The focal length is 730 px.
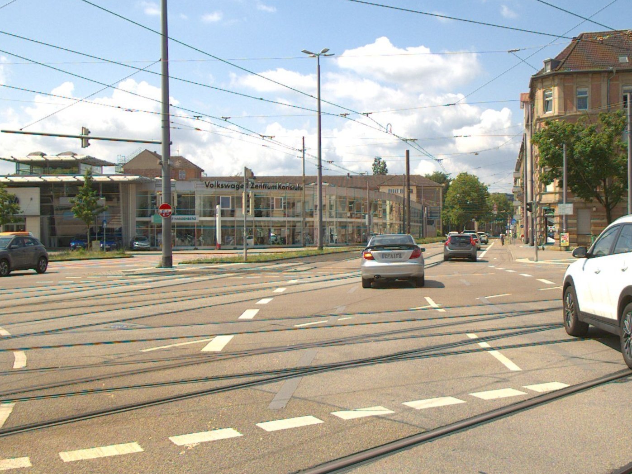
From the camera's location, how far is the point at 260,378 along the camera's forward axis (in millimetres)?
7424

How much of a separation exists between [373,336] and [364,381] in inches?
119

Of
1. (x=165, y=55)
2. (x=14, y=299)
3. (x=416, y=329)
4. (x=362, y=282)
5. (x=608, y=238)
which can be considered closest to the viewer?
(x=608, y=238)

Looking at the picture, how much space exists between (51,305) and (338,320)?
279 inches

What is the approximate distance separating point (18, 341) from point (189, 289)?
962 cm

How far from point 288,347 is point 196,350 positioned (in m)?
1.19

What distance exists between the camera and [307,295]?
1698 cm

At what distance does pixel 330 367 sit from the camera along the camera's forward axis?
7.98m

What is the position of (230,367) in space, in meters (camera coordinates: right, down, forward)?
(-0.94, 1.36, 8.10)

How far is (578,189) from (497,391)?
56906mm

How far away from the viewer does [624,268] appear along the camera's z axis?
828cm

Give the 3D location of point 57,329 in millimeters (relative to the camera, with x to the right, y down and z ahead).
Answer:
(-4155, 1407, 11991)

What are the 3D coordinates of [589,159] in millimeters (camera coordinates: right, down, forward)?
(21754, -5894, 57128)

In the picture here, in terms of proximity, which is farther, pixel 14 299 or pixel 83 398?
pixel 14 299

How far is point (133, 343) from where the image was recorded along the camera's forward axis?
10086 mm

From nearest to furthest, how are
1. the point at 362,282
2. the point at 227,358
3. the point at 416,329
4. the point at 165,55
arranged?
the point at 227,358 < the point at 416,329 < the point at 362,282 < the point at 165,55

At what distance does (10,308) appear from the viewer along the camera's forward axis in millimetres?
15338

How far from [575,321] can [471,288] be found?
7894 millimetres

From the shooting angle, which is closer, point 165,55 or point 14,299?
point 14,299

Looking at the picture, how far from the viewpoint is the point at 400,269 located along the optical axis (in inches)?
733

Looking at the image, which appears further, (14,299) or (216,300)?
(14,299)

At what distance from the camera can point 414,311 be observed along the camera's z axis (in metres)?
13.4

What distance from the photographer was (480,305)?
14118 mm
